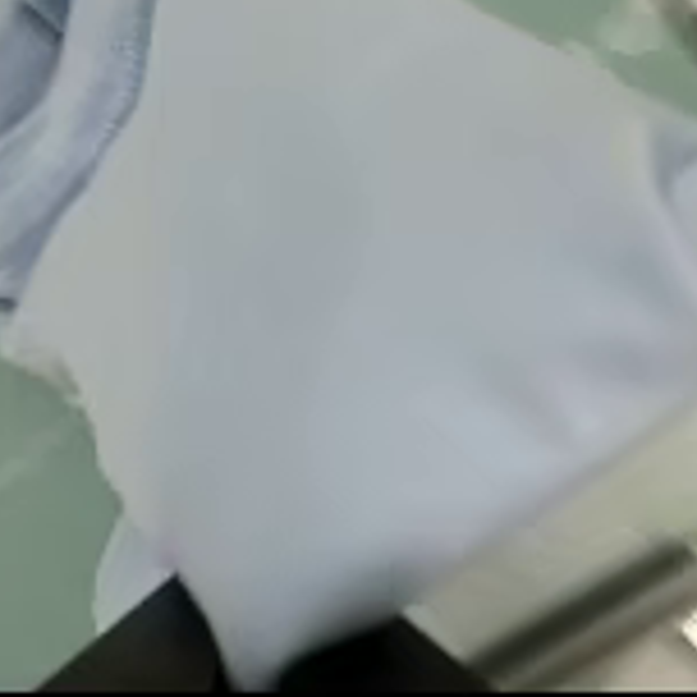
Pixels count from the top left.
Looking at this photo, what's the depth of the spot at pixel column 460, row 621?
42.8 cm
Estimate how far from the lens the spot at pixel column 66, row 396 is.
40.2 cm
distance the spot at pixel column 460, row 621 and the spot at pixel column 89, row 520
15.5 cm
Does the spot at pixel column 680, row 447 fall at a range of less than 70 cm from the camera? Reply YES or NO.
YES
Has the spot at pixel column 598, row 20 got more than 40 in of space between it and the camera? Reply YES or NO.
NO
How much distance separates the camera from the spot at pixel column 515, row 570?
42.3 cm
